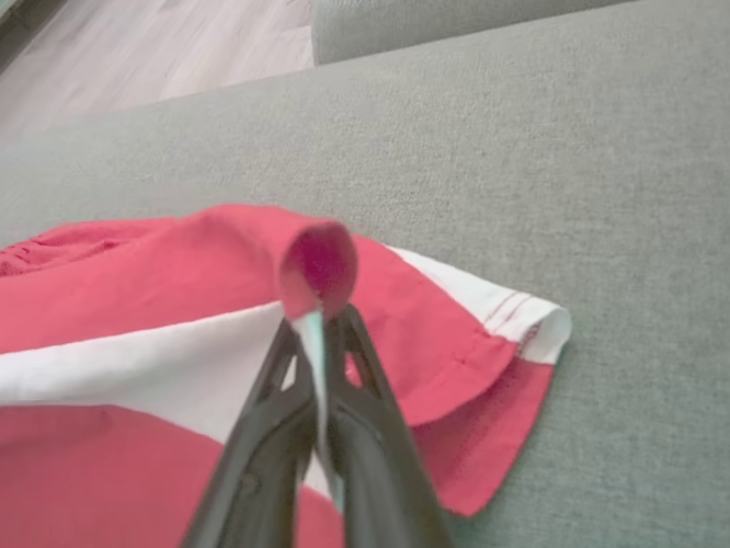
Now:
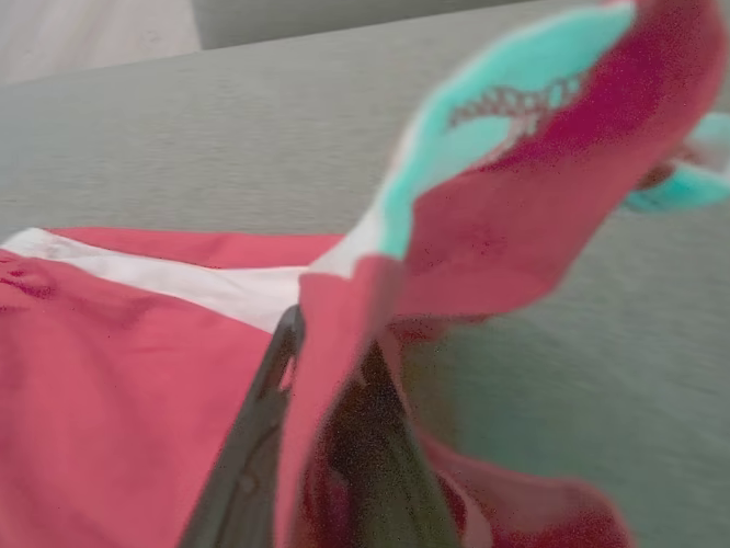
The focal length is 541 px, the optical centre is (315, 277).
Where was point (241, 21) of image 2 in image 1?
[357, 50]
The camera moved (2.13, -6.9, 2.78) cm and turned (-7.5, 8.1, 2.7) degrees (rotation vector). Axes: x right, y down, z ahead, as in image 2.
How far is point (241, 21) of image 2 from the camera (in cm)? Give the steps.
In image 1: (357, 50)
Lens distortion: small
Without the rotation = (357, 50) rotated by (7.5, -8.1, -2.7) degrees = (267, -39)
Parallax in y = -39 - 21 = -60 px
Pixels from centre = -39 - 277 = -316 px
Depth = (focal length * move down - pixels from centre * move ahead) / parallax = (541 * (-6.9) - (-316) * 2.78) / (-60) = (-3732.9 - (-878.48)) / (-60) = -2854.42 / (-60) = 47.6 cm
